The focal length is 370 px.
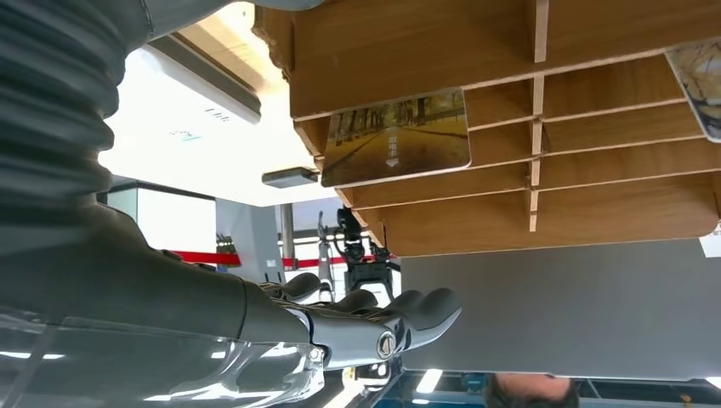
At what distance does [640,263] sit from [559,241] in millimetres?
148

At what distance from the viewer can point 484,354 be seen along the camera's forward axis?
330mm

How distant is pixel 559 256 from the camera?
13.08 inches

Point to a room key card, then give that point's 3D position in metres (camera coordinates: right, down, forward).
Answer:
(395, 138), at (0.013, -0.026, 0.136)

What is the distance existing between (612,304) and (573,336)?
4.3 cm

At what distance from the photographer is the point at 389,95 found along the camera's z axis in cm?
14.4

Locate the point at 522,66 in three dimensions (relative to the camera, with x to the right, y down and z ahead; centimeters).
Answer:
(5.8, -5.0, 12.9)

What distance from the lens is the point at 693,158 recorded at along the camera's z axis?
17.0cm

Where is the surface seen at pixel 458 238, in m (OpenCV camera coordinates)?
(0.067, 0.020, 0.248)

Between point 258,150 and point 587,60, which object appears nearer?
point 587,60

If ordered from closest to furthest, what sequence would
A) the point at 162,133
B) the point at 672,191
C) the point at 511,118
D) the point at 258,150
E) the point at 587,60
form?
the point at 587,60 → the point at 511,118 → the point at 672,191 → the point at 162,133 → the point at 258,150

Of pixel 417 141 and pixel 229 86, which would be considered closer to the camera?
pixel 417 141

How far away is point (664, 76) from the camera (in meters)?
0.137

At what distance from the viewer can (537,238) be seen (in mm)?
232

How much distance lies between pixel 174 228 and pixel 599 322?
3791 millimetres

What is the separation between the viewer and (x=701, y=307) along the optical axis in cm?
29.3

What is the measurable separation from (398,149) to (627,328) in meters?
0.297

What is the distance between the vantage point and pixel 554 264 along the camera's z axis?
0.332m
